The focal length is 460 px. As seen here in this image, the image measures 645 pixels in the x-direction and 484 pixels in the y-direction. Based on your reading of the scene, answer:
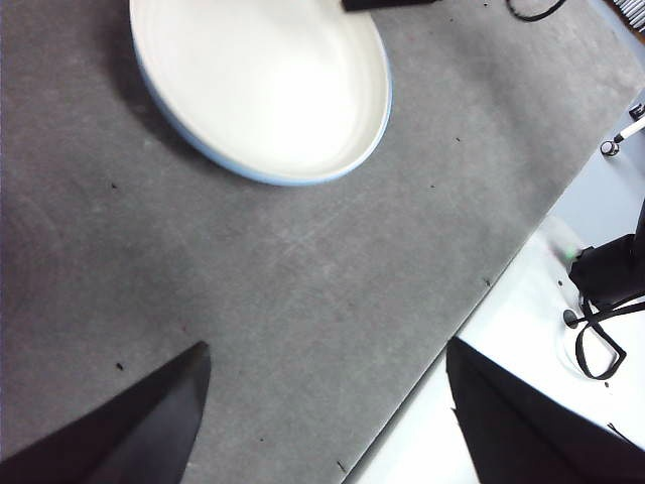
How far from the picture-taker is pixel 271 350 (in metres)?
0.321

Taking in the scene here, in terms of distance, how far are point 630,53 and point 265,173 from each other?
0.752 metres

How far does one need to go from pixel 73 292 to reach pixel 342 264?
0.191 meters

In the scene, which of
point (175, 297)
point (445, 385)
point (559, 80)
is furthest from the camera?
point (559, 80)

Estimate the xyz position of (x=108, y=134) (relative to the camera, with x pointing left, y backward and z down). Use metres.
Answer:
(0.157, -0.326, -0.077)

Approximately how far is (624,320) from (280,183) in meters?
0.409

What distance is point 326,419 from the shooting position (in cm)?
31.9

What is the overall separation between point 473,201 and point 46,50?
389 mm

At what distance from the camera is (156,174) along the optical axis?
0.331 meters

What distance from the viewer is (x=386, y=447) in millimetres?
331

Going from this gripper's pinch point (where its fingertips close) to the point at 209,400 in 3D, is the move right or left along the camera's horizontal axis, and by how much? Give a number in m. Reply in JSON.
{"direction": "left", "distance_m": 0.078}

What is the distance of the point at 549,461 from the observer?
0.242ft

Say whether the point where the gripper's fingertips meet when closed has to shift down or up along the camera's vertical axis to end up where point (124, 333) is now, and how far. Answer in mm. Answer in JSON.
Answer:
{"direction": "down", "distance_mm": 26}

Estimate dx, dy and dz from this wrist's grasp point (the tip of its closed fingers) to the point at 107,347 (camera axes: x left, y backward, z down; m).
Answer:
(0.135, -0.154, 0.033)

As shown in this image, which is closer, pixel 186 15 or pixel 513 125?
pixel 186 15

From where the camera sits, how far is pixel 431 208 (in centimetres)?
44.0

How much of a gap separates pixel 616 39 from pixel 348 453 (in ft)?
2.661

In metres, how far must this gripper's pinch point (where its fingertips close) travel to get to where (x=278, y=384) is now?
0.206

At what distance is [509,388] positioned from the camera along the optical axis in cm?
9.2

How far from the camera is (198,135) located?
1.058ft

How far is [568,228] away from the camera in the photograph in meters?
0.519

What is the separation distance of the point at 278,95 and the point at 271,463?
29.0 centimetres

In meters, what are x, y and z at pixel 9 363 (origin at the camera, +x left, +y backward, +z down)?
(0.177, -0.253, 0.067)

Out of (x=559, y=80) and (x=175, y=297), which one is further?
(x=559, y=80)

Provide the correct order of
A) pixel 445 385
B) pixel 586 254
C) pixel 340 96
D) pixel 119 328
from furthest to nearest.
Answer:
1. pixel 586 254
2. pixel 340 96
3. pixel 445 385
4. pixel 119 328

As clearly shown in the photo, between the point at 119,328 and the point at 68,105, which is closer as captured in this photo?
the point at 119,328

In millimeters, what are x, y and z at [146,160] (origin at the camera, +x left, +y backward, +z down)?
(133, -332, -59)
